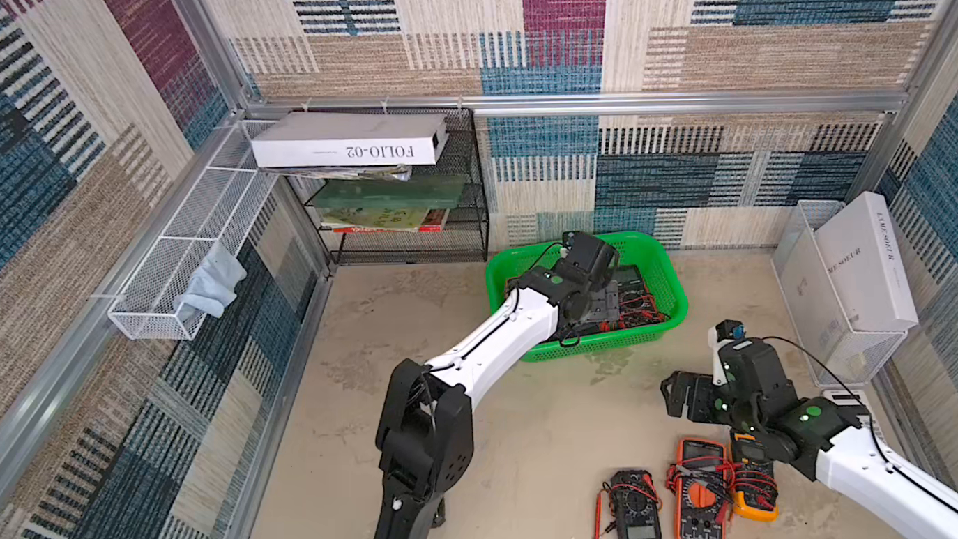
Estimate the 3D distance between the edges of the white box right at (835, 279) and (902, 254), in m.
0.116
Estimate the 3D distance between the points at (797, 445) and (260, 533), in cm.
82.0
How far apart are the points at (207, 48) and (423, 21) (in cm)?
35.6
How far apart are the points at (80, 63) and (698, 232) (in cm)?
109.5
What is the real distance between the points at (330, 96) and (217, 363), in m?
0.503
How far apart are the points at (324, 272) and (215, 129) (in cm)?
42.3
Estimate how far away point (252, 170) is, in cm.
81.7
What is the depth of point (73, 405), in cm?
62.4
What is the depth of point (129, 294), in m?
0.666
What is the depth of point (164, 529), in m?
0.764
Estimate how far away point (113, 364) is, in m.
0.680
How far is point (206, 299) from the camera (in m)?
0.668
